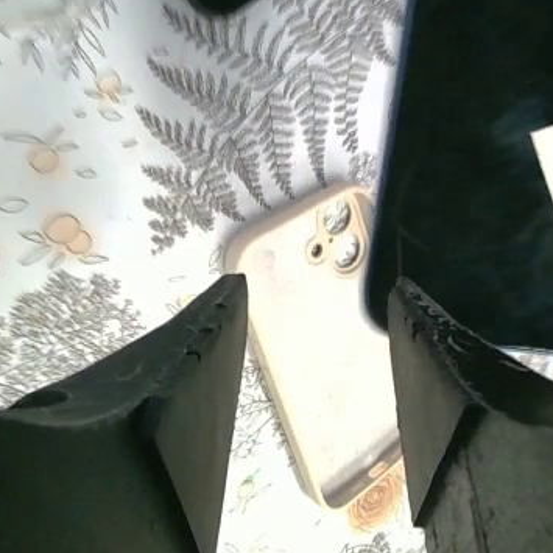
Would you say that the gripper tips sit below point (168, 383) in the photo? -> No
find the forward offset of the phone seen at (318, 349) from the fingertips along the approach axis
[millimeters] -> Roughly 54 mm
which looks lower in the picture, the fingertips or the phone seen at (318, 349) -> The phone seen at (318, 349)
